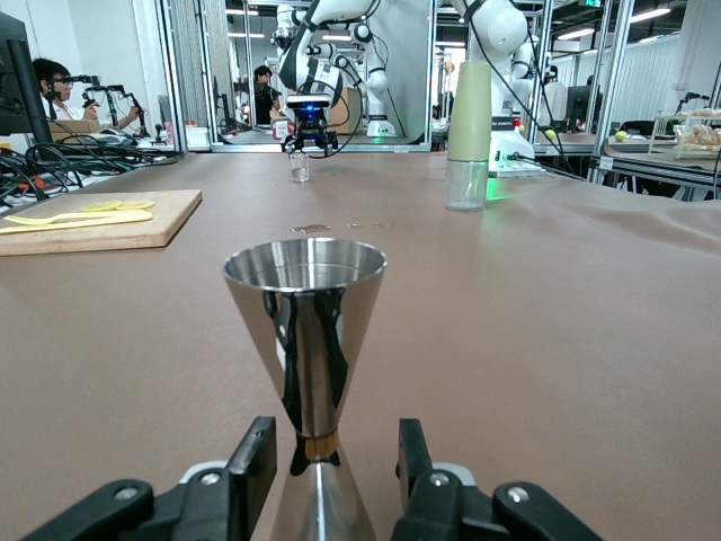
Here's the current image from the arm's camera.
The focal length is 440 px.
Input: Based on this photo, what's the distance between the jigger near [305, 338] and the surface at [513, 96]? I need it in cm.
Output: 121.5 cm
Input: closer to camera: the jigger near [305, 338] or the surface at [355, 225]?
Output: The jigger near [305, 338]
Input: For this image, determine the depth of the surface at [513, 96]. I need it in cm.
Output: 114.6 cm
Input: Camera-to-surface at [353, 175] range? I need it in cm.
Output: 117.4 cm
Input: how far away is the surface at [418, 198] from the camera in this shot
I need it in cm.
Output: 83.9 cm
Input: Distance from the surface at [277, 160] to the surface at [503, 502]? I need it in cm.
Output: 154.5 cm
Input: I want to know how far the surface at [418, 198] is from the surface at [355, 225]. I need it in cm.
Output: 24.1 cm
